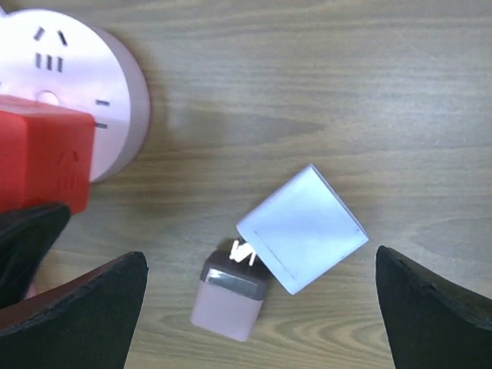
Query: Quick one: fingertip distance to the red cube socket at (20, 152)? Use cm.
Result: 11.6 centimeters
